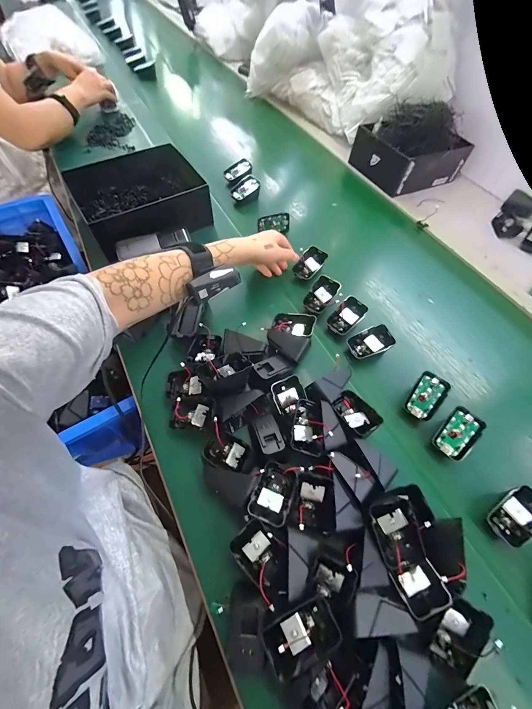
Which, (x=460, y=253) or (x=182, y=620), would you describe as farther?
(x=460, y=253)

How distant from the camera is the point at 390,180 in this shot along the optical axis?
0.73m

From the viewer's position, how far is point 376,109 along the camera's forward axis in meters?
0.75

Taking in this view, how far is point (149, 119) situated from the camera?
1025 mm

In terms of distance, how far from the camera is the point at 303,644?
28.5 cm

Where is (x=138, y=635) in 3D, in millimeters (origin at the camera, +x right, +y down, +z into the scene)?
(-135, 297, 308)

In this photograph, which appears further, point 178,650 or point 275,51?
point 275,51

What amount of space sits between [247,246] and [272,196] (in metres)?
0.94

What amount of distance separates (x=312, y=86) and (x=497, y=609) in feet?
4.06

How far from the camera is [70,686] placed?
0.19 metres

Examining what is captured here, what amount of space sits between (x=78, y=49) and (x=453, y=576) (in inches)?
74.14

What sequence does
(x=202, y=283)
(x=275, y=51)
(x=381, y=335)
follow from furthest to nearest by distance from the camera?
(x=275, y=51)
(x=381, y=335)
(x=202, y=283)

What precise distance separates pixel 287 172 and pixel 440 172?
0.63 metres

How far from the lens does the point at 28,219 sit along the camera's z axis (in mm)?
726

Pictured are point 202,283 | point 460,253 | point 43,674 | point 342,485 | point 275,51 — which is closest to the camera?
point 43,674

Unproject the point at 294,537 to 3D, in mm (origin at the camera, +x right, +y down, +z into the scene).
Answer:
(31, 201, 320)

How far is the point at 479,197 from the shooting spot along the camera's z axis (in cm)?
77.5

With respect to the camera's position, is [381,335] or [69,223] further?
[69,223]

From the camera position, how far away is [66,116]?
2.405ft

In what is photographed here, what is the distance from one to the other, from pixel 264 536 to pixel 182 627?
167 millimetres

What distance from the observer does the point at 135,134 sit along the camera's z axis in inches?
33.51

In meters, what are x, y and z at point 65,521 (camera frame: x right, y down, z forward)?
(-0.175, 0.146, 0.256)

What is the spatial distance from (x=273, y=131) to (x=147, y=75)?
1.592 feet
